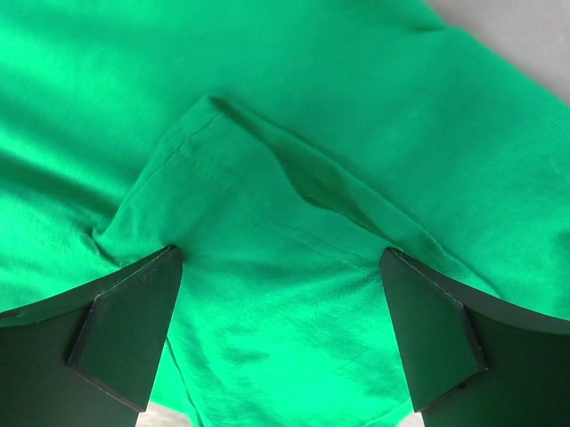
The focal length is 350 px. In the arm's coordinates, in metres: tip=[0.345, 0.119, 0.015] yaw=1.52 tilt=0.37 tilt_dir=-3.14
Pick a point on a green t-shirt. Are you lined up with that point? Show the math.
Green t-shirt: pixel (281, 140)
Going straight down, the gripper lands at: (279, 255)
Error right in the picture ≈ 0.001 m
Error up in the picture ≈ 0.047 m
Picture right, in the arm's axes = (cos(yaw), sin(yaw)) = (cos(1.52), sin(1.52)) = (0.051, 0.999)
Picture up, in the arm's axes = (-sin(yaw), cos(yaw)) = (-0.999, 0.051)
Move = error right · picture right + error up · picture up = 0.001 · (0.051, 0.999) + 0.047 · (-0.999, 0.051) = (-0.047, 0.003) m
Goal = tip + move = (0.345, 0.119) + (-0.047, 0.003) = (0.298, 0.122) m
Distance to move = √((-0.047)² + 0.003²) = 0.047 m
Lined up (within 0.02 m)? 0.047 ≥ 0.02, so no
